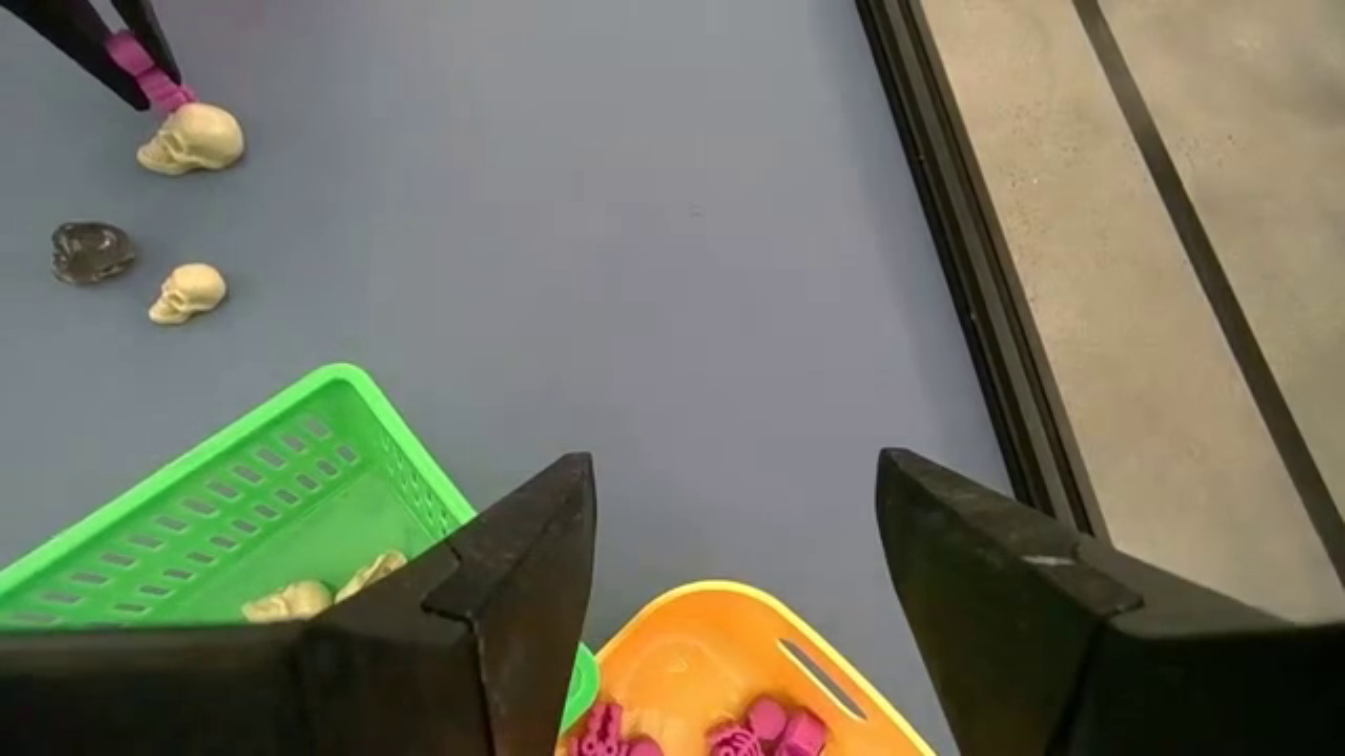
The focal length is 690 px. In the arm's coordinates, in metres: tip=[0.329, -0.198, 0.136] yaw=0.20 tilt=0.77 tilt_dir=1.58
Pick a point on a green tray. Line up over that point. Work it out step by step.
Green tray: pixel (309, 490)
Going straight down, the gripper lands at: (629, 578)
Gap right in the picture ~ -0.102 m
Gap up in the picture ~ 0.023 m
Picture right, in the arm's axes = (cos(yaw), sin(yaw)) = (cos(0.20), sin(0.20)) = (0.980, 0.199)
Picture up, in the arm's axes = (-sin(yaw), cos(yaw)) = (-0.199, 0.980)
Move = gap right * picture right + gap up * picture up = -0.102 * (0.980, 0.199) + 0.023 * (-0.199, 0.980) = (-0.105, 0.002) m
Goal = tip + move = (0.329, -0.198) + (-0.105, 0.002) = (0.224, -0.196) m
Distance to move = sqrt((-0.105)**2 + 0.002**2) = 0.105 m
Lined up to begin with (within 0.02 m)? 0.105 >= 0.02, so no
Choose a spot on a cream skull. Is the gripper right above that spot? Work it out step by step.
Cream skull: pixel (198, 139)
Going straight down, the gripper lands at: (629, 578)
Gap right in the picture ~ -0.160 m
Gap up in the picture ~ 0.144 m
Picture right, in the arm's axes = (cos(yaw), sin(yaw)) = (cos(0.20), sin(0.20)) = (0.980, 0.199)
Picture up, in the arm's axes = (-sin(yaw), cos(yaw)) = (-0.199, 0.980)
Move = gap right * picture right + gap up * picture up = -0.160 * (0.980, 0.199) + 0.144 * (-0.199, 0.980) = (-0.185, 0.109) m
Goal = tip + move = (0.329, -0.198) + (-0.185, 0.109) = (0.144, -0.089) m
Distance to move = sqrt((-0.185)**2 + 0.109**2) = 0.215 m
Lined up (within 0.02 m)? 0.215 >= 0.02, so no
